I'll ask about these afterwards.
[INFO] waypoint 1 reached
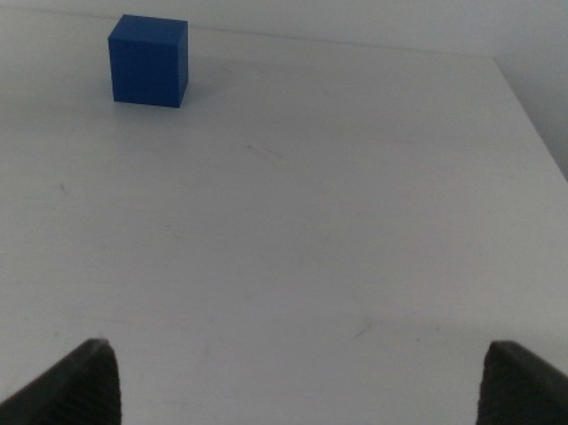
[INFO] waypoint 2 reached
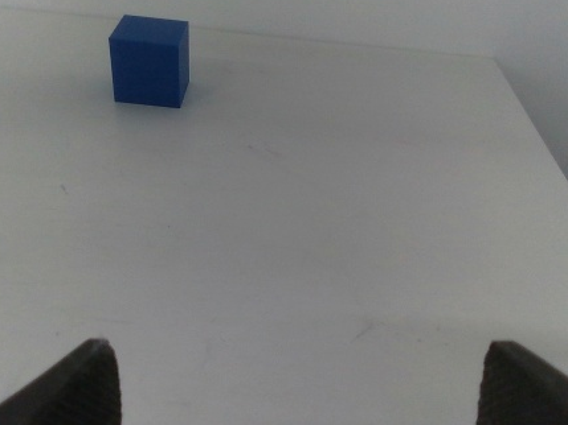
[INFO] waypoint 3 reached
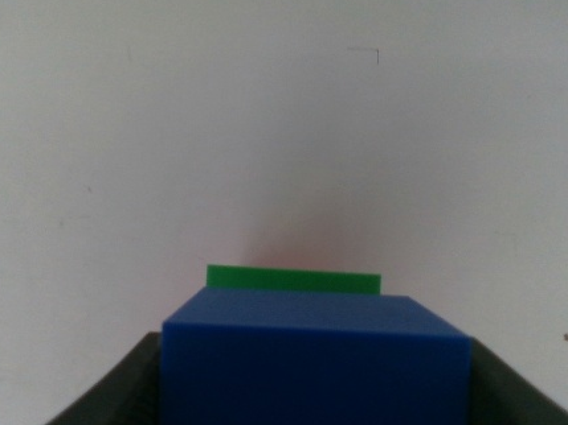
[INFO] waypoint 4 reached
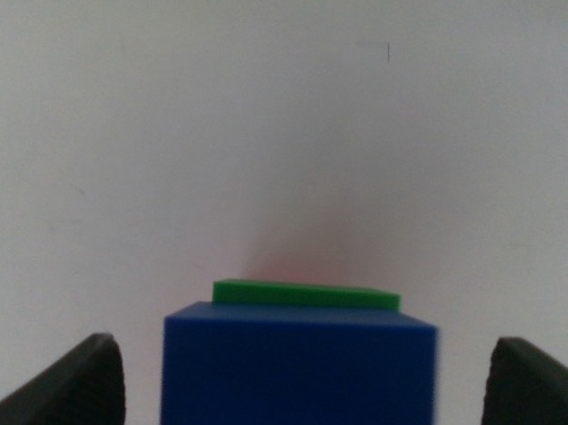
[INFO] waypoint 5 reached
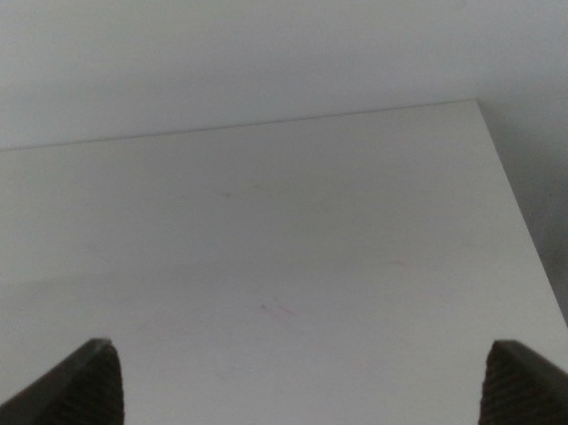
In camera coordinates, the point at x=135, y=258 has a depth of 52.9 cm.
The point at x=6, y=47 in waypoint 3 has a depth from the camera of 27.2 cm.
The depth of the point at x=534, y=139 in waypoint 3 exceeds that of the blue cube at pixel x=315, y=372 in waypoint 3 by 17.9 cm.
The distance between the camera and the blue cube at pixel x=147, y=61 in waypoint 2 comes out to 44.8 cm.
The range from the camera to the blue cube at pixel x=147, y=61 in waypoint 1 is 44.7 cm.
